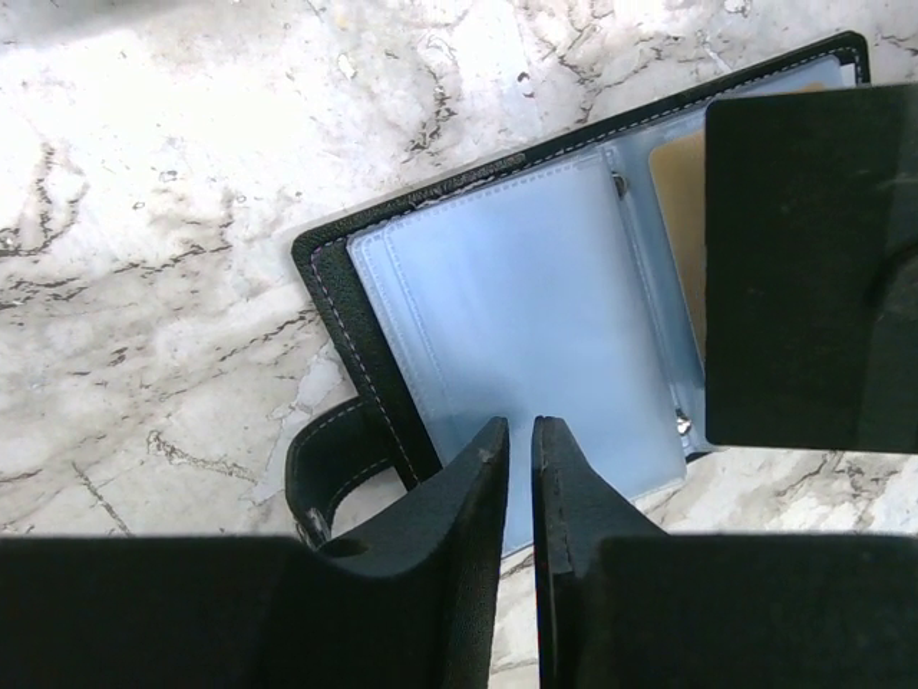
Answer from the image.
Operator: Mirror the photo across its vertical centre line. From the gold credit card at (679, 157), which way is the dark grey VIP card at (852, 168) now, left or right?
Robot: left
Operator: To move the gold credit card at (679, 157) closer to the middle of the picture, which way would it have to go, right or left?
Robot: left
